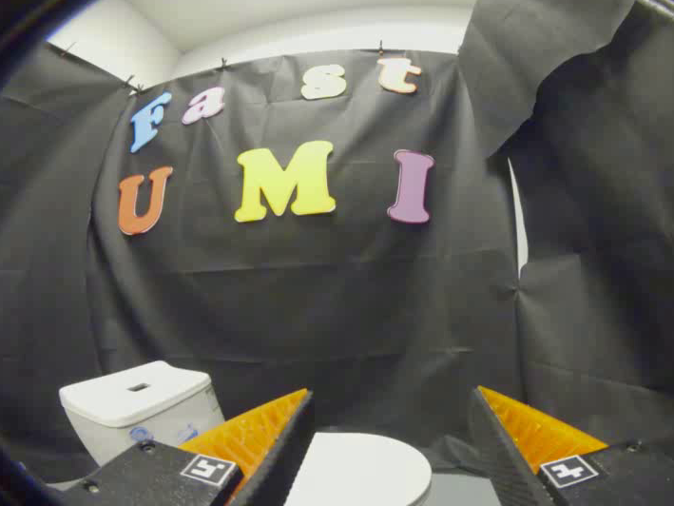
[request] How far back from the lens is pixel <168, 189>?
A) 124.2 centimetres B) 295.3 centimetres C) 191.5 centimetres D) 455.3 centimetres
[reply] A)
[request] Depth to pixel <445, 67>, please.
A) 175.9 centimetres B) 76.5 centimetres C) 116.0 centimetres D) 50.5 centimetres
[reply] C)
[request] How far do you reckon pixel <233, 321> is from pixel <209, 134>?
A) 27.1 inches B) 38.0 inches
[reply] B)
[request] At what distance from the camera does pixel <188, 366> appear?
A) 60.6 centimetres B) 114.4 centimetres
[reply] B)
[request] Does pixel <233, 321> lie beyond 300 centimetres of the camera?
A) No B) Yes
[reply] A)
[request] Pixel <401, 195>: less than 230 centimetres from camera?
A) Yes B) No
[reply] A)
